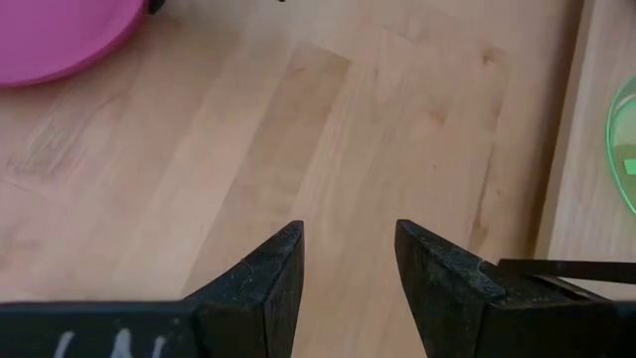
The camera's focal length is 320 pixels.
1. How far must the end effector move forward until its tips are level with the green plate located at (617,132)?
147 mm
2. The red-pink plate located at (61,34) left of the gripper?
yes
3. I'm trying to aim at the green plate located at (617,132) — tell me the sideways and up/down shift.
right by 217 mm, up by 8 mm
4. How much higher or lower than the tool line is the red-pink plate located at (61,34), as seen by the wrist camera?
up by 78 mm
5. how far ahead of the gripper tips is the red-pink plate located at (61,34) along its axis
161 mm
